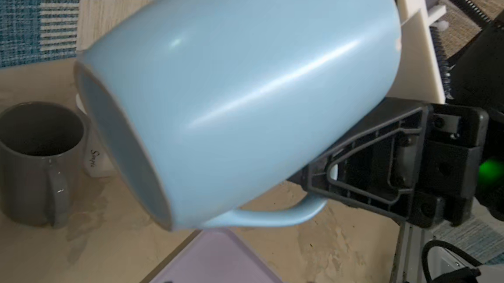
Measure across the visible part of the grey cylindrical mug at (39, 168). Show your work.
True size ≈ 13.6 cm
Edges: (37, 226), (43, 101)
Apparent size = √((43 - 37)² + (226 - 101)²) = 125 px
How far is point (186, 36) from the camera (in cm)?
7.9
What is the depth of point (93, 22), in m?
0.610
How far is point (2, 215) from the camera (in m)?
0.340
